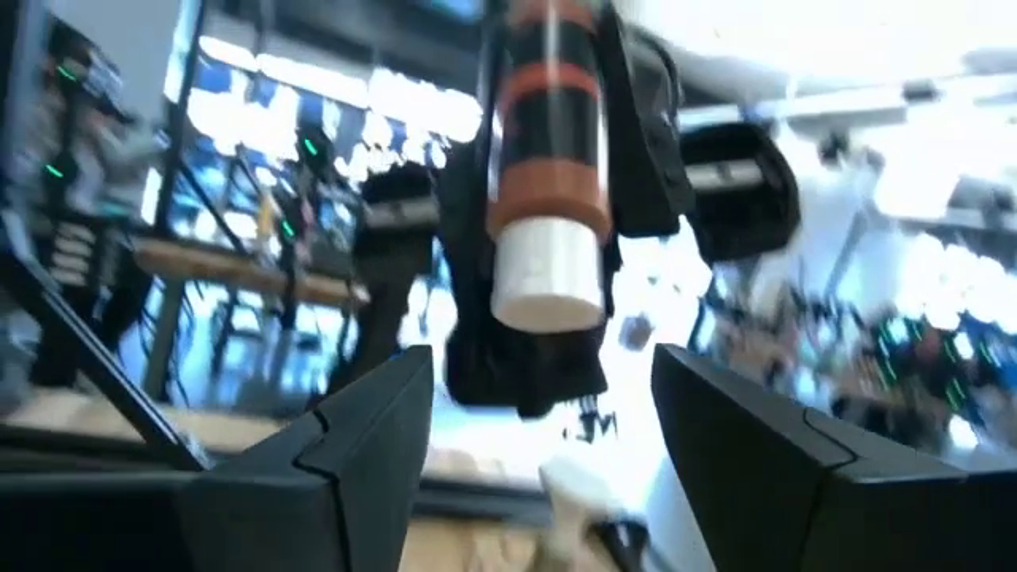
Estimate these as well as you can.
Is the white cap at pixel [545, 296]'s width under 2 inches?
Answer: Yes
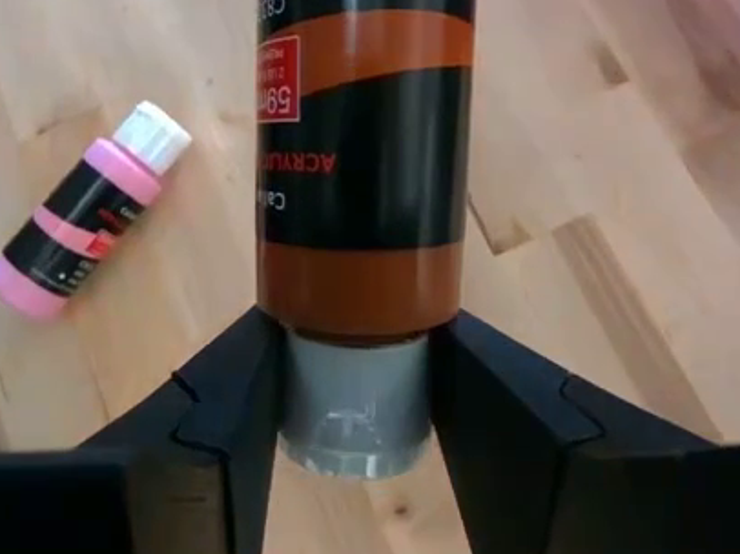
Is the bottle at pixel [112, 186]'s width under 0.5 inches?
Answer: No
